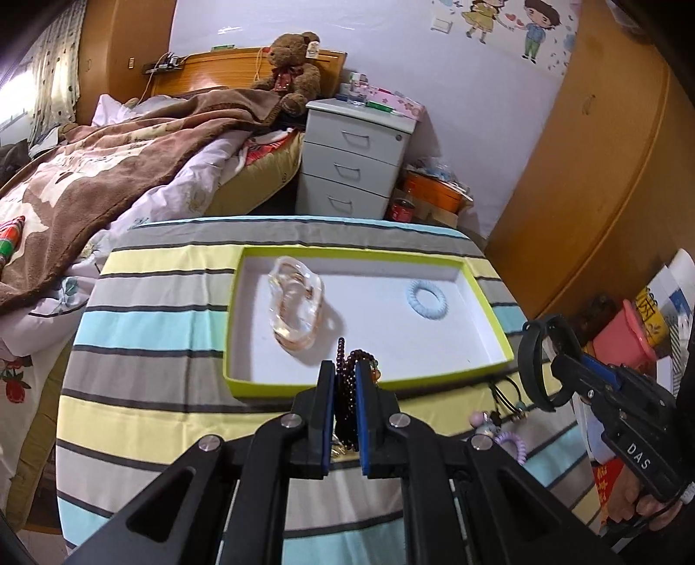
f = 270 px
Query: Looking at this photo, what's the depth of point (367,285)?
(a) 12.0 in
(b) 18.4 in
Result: a
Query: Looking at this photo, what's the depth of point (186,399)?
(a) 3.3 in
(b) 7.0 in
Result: b
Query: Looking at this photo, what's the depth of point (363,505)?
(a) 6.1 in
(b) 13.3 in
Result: a
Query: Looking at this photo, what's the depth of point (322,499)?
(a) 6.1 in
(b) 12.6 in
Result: a
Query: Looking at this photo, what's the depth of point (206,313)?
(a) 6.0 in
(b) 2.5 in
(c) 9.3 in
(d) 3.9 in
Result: c
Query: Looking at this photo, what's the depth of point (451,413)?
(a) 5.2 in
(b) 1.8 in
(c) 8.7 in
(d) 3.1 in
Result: c
